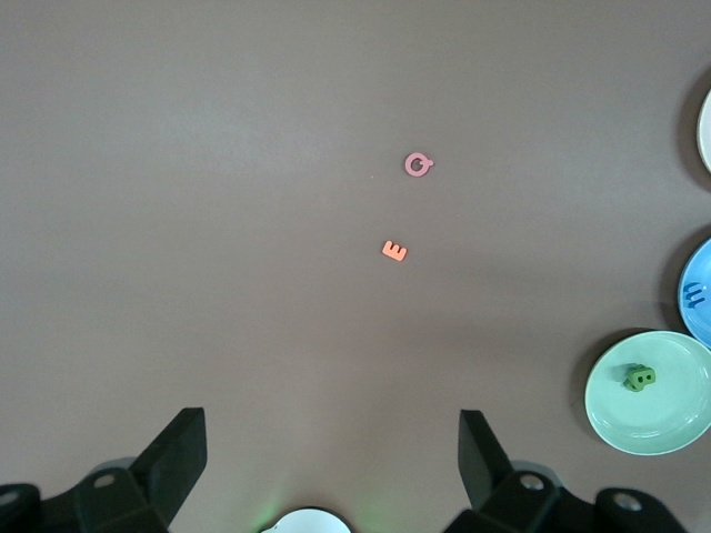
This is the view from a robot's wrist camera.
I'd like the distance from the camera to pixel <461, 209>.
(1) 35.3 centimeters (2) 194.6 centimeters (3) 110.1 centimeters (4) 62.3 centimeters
(4)
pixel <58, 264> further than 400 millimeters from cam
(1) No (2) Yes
(2)
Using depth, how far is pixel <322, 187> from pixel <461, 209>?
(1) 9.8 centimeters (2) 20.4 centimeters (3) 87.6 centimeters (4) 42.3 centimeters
(2)
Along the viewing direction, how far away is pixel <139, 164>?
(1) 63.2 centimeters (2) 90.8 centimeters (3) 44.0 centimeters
(1)
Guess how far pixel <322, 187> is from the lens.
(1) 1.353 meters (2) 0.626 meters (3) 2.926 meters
(2)
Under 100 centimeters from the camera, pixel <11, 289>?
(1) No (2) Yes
(2)
